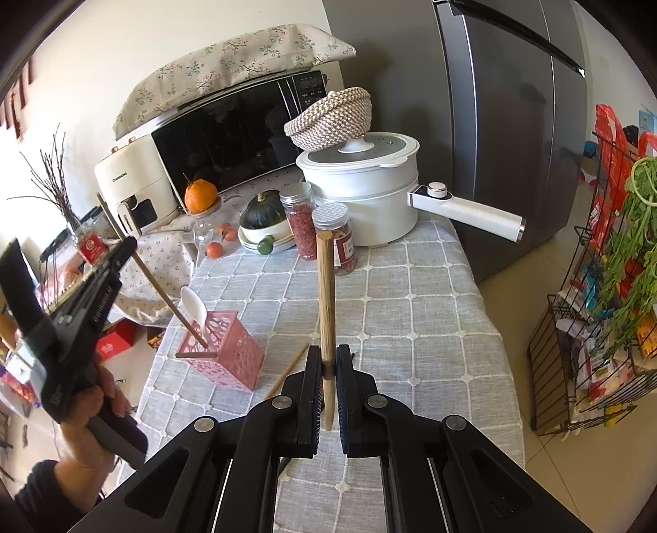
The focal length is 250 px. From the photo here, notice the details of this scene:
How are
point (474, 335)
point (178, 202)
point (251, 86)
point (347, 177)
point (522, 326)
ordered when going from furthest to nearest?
point (178, 202) → point (522, 326) → point (251, 86) → point (347, 177) → point (474, 335)

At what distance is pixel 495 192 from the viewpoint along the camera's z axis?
18.86 inches

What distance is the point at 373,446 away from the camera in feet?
0.208

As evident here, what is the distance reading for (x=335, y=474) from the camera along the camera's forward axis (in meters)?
0.231

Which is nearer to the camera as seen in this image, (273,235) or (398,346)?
(398,346)

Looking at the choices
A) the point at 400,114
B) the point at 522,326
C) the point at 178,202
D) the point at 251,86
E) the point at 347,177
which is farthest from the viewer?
the point at 178,202

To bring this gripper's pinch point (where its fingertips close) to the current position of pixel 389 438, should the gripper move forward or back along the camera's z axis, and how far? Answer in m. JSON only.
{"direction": "back", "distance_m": 0.069}

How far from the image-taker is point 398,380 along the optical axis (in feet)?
0.988

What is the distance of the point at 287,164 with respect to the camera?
1.997 feet

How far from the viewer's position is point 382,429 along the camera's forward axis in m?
0.068

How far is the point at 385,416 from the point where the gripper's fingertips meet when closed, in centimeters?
6.2

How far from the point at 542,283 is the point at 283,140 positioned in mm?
960

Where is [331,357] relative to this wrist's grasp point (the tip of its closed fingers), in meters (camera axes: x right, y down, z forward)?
(-0.001, -0.005, -0.018)

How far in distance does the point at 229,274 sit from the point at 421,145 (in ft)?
1.859

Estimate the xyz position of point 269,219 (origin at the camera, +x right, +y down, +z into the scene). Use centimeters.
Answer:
(-12.5, -14.3, 50.2)

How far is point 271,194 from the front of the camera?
20.34 inches

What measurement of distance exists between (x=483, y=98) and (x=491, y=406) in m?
0.523

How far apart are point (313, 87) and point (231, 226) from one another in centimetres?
41.5

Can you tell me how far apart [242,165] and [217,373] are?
1.677ft

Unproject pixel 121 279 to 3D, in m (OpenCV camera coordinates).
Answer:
(-0.654, -0.030, 0.592)

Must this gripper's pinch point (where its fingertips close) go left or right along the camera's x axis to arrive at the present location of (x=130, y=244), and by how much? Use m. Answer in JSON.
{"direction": "left", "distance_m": 0.197}

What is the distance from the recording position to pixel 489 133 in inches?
14.49

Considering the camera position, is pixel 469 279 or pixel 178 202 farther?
pixel 178 202

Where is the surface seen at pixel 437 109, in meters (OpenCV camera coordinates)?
(0.239, -0.400, 0.423)

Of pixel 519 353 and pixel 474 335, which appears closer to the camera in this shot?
pixel 474 335

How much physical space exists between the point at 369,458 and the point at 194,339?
273mm

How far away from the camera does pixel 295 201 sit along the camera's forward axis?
40.5cm
